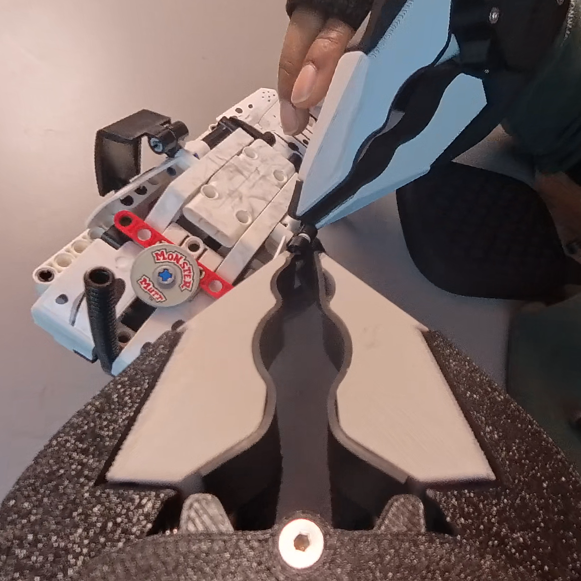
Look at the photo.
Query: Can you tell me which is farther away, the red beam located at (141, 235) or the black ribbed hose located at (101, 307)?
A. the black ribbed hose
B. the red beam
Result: B. the red beam
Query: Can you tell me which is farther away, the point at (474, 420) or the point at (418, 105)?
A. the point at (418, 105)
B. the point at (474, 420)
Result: A. the point at (418, 105)
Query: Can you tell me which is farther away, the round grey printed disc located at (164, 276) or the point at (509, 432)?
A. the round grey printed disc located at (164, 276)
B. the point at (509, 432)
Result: A. the round grey printed disc located at (164, 276)
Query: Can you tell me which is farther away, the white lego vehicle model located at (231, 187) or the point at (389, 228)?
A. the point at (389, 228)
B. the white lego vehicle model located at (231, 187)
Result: A. the point at (389, 228)
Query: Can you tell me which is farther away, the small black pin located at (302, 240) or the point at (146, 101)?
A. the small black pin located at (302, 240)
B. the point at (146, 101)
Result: B. the point at (146, 101)
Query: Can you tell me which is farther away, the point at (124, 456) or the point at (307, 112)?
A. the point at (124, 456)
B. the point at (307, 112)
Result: B. the point at (307, 112)
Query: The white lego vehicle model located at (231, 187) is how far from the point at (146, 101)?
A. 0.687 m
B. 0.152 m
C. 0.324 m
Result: B. 0.152 m
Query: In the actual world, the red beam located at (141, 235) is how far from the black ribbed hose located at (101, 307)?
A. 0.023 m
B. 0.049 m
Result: B. 0.049 m
